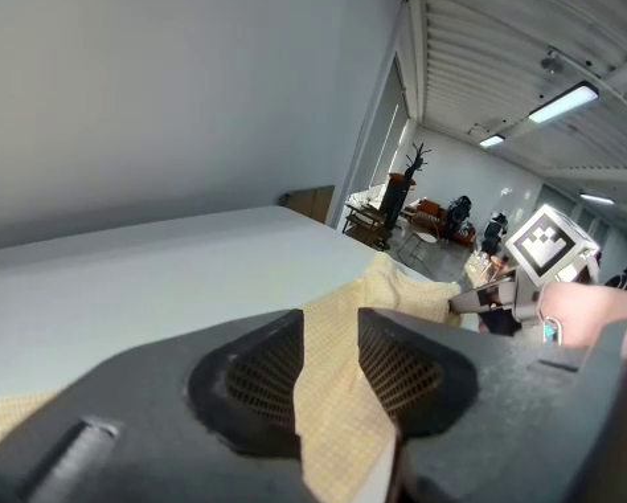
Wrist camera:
[request] Which one's further back, the surface at (248,151) or the surface at (466,272)?
[reply] The surface at (466,272).
[request] Say the depth of the surface at (449,135). Give it in cm. Round it. Write numbers in words.
[reply] Four hundred nine centimetres.
[request] Hey, which is nearer the camera, the surface at (261,291) or the surface at (315,228)?
[reply] The surface at (261,291).
